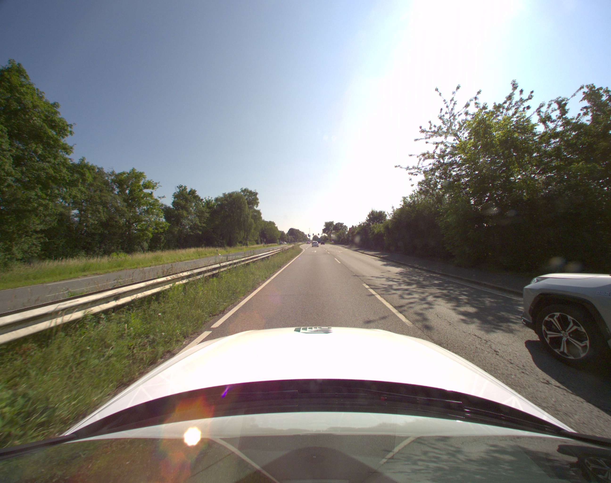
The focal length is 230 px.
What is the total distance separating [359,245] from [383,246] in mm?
18956

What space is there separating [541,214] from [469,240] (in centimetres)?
345

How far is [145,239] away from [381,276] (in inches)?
1511

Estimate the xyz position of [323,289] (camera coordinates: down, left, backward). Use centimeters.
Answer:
(153, -44, -715)

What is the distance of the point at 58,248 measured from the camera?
76.5 feet

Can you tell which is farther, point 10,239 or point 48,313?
point 10,239

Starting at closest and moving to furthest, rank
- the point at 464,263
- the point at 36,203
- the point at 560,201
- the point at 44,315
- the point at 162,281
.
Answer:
the point at 44,315
the point at 162,281
the point at 560,201
the point at 464,263
the point at 36,203

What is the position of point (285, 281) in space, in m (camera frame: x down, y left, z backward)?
(1.60, 0.94, -8.87)

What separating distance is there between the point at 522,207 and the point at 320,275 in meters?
8.50

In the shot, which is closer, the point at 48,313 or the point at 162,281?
the point at 48,313

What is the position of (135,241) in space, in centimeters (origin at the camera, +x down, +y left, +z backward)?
(20, 2494, -3270)

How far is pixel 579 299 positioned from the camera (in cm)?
267

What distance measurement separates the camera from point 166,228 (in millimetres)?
35079

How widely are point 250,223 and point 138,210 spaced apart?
90.1 ft

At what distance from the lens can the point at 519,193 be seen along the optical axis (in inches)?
339

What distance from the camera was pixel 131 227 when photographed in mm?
32791

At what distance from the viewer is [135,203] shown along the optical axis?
32174mm

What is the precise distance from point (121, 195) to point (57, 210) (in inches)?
896

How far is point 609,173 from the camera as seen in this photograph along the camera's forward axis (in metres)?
8.38

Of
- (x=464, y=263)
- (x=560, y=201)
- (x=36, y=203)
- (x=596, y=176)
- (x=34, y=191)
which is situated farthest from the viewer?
(x=34, y=191)

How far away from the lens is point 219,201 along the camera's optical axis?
2116 inches

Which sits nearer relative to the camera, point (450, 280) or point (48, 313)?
point (48, 313)

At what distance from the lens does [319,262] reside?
16.4 m
